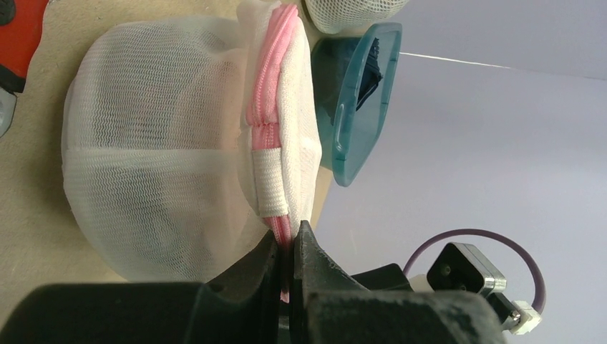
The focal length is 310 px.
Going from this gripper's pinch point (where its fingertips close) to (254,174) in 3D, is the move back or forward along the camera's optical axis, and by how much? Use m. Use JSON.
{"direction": "back", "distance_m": 0.040}

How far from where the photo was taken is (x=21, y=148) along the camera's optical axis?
0.143 m

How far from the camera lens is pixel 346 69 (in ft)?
1.318

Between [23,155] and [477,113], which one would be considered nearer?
[23,155]

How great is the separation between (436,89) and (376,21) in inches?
19.68

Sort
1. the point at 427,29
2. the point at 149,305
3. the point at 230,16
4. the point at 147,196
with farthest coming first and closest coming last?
the point at 427,29
the point at 230,16
the point at 147,196
the point at 149,305

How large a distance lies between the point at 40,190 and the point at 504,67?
95.8cm

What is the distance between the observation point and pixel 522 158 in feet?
2.368

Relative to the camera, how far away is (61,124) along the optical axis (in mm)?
156

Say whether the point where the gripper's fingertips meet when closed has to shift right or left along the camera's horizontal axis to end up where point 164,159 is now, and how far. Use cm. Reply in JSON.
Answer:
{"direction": "left", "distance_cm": 5.5}

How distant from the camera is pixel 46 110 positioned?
0.488 feet

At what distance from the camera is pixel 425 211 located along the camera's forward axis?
735mm

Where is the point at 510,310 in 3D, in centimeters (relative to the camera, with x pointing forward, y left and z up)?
(20.0, -13.3, -8.9)

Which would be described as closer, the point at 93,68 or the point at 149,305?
the point at 149,305

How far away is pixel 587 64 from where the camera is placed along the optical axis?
0.717 meters

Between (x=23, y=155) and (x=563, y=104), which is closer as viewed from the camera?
(x=23, y=155)

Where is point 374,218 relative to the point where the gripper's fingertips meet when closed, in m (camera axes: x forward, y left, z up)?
(0.609, -0.172, -0.081)

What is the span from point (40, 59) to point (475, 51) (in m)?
0.888

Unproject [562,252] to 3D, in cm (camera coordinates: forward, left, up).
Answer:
(65.2, -54.7, -16.6)

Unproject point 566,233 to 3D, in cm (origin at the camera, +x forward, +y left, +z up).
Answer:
(66.1, -56.2, -12.8)

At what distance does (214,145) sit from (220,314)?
98mm

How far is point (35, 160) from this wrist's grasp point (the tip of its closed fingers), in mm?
131

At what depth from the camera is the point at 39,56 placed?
0.140m

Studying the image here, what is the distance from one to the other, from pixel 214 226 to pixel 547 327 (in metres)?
0.772

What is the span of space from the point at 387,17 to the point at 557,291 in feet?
2.168

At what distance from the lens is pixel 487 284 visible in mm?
205

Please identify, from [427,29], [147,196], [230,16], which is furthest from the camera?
[427,29]
